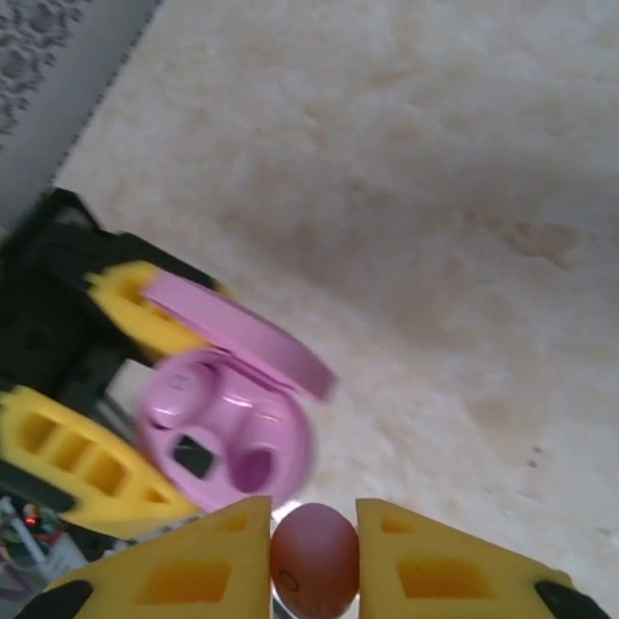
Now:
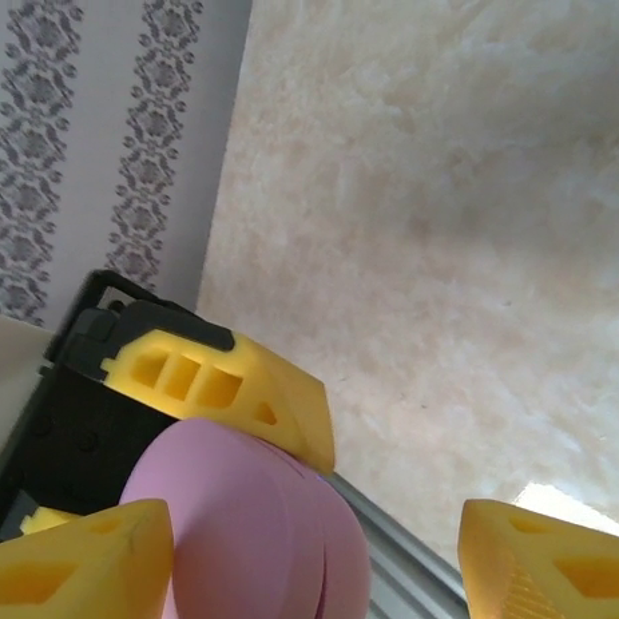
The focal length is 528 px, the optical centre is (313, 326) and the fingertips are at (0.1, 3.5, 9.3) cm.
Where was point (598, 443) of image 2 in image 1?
[408, 449]
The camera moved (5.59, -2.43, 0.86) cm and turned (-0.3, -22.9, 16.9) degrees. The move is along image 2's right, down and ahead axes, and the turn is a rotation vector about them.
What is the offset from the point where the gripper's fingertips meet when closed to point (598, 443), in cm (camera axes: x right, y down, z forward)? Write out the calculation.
Same point in image 1: (408, 449)
Lens distortion: small
With the camera's turn undone = (408, 449) rotated by (0.3, 22.9, -16.9) degrees = (694, 395)
Shift in x = 694 - 598 = 96 px
Pixels from centre = 694 - 313 = 381 px
Depth = (focal length * move right - pixels from centre * move ahead) / shift = (528 * 5.59 - 381 * 0.86) / 96 = (2951.52 - 327.66) / 96 = 2623.86 / 96 = 27.3 cm
Right of the camera ~ 14.9 cm
Down from the camera ~ 6.1 cm
From the fingertips = (right, down, depth) - fingertips = (14.9, 6.1, 27.3) - (0.1, 3.5, 9.3) = (14.8, 2.6, 18.0) cm
Between the fingers? no
